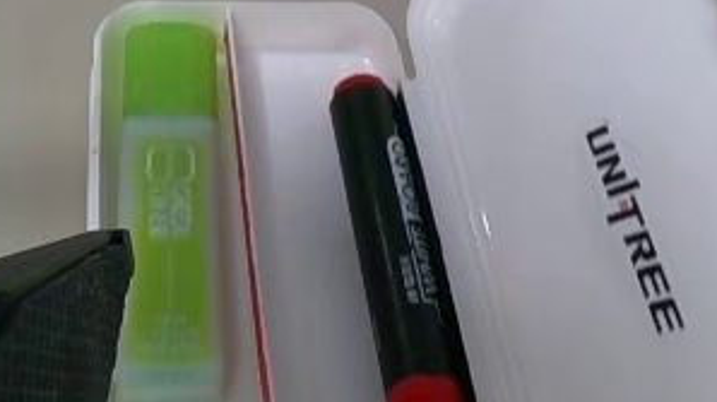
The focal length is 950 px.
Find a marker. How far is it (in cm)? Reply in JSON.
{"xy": [388, 215], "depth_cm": 24.9}
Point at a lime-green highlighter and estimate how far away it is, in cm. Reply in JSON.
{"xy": [169, 338], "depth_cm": 22.3}
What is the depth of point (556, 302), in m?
0.221
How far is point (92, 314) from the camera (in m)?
0.091
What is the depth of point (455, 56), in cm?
27.2
